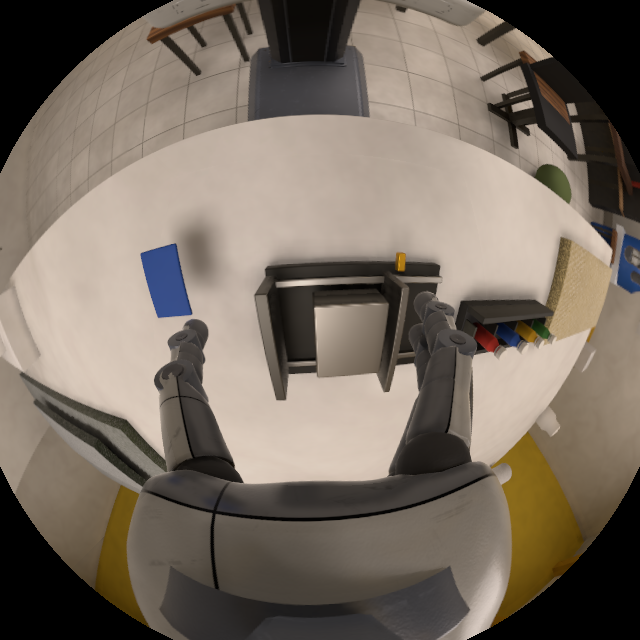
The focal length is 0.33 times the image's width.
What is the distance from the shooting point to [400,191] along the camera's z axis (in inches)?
9.29

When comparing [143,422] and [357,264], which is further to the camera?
[143,422]

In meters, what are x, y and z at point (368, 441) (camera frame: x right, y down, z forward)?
(0.133, 0.334, 0.507)

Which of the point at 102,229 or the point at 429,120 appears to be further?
the point at 429,120

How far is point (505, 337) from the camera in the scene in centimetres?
28.4

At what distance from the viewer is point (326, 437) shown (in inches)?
18.90

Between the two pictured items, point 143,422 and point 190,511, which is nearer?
point 190,511

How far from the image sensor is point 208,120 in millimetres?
616

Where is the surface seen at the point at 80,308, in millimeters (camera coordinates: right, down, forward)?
(-572, -27, 270)

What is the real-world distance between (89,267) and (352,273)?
512 millimetres

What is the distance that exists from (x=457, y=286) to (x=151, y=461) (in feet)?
3.708

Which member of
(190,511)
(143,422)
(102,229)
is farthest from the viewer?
(143,422)

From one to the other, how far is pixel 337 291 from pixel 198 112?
1.252 metres

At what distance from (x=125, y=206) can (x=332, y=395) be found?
51.6 centimetres

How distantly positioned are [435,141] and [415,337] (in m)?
0.297

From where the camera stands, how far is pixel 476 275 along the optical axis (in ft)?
0.975

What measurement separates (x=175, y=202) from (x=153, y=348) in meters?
0.280

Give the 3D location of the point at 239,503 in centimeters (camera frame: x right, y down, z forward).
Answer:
(-1.3, 3.1, 2.4)

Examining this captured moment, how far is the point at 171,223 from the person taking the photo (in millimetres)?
233

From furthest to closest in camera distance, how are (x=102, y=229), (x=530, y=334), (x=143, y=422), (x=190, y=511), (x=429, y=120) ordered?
(x=429, y=120), (x=143, y=422), (x=530, y=334), (x=102, y=229), (x=190, y=511)

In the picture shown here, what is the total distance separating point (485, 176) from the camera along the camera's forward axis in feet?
0.701

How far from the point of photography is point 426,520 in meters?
0.018

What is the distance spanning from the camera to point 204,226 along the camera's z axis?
243 mm
